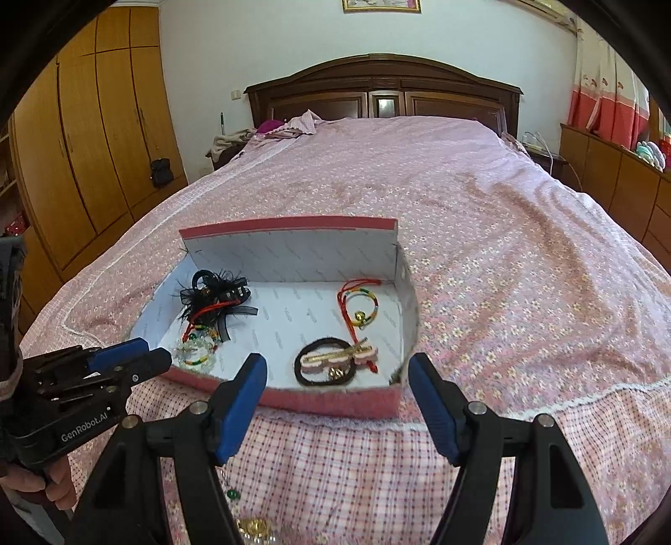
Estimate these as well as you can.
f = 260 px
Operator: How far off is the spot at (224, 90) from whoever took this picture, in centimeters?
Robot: 149.1 cm.
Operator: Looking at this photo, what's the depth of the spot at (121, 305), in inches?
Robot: It's 12.2 in away.
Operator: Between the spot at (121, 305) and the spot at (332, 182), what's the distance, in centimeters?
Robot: It comes to 50.7 cm.
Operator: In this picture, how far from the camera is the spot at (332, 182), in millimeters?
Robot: The spot at (332, 182) sits about 563 mm away.
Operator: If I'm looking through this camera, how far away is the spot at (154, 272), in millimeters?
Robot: Roughly 372 mm from the viewpoint.
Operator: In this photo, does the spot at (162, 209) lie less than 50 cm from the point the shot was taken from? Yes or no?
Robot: No.
